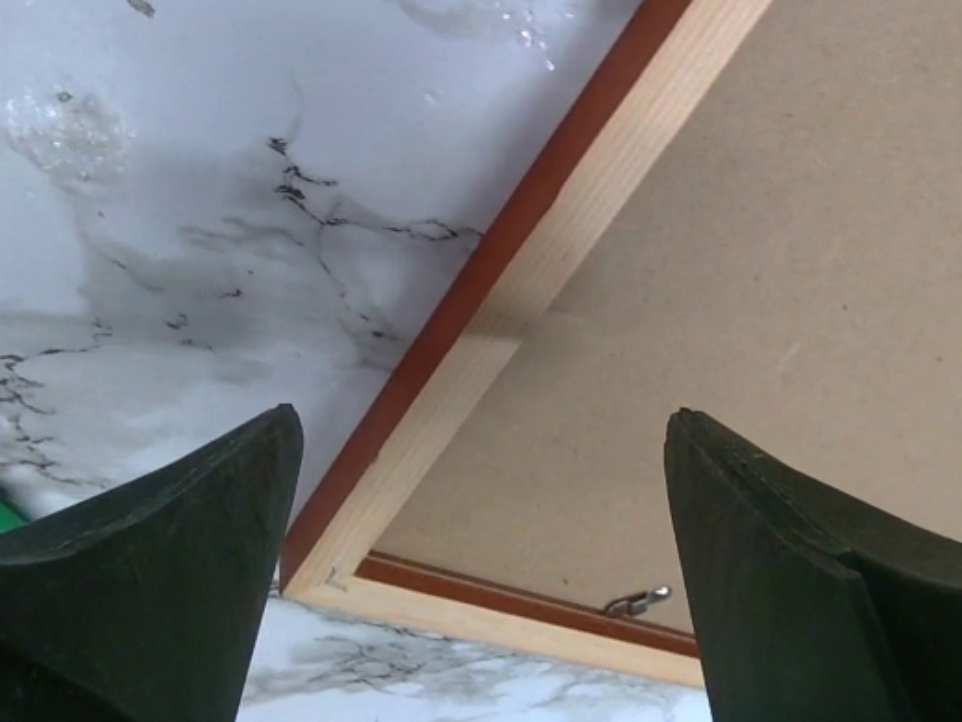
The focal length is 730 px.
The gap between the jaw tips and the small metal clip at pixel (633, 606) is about 0.135 m.
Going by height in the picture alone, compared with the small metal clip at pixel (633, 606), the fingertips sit higher.
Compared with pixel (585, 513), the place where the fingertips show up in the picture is higher.
